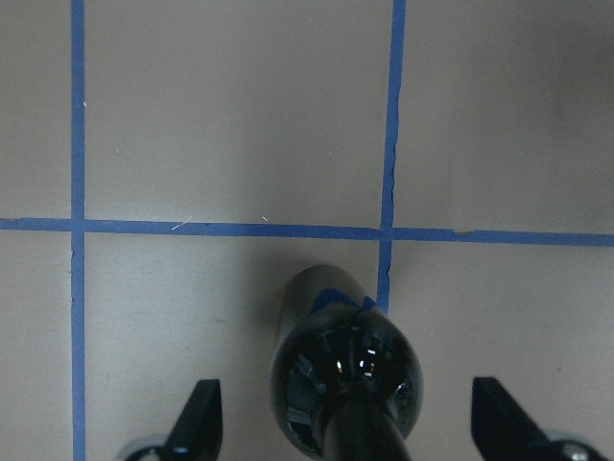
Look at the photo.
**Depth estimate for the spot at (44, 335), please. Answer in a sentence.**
Seen from the camera, the spot at (44, 335) lies at a depth of 351 mm.

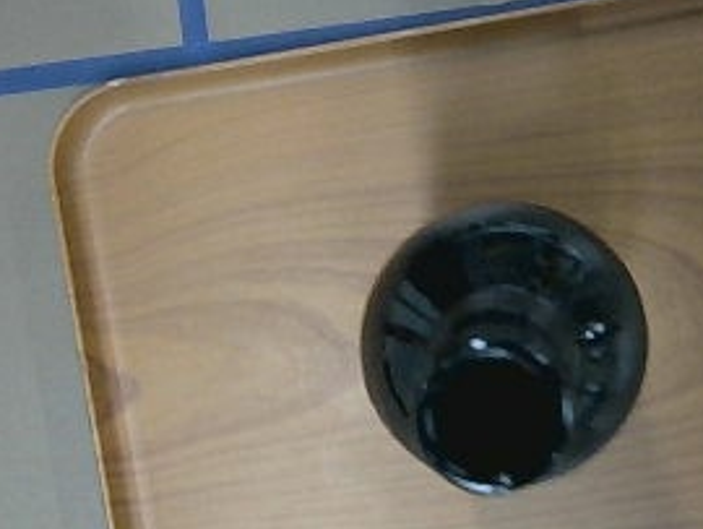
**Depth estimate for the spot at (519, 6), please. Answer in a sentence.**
Seen from the camera, the spot at (519, 6) lies at a depth of 451 mm.

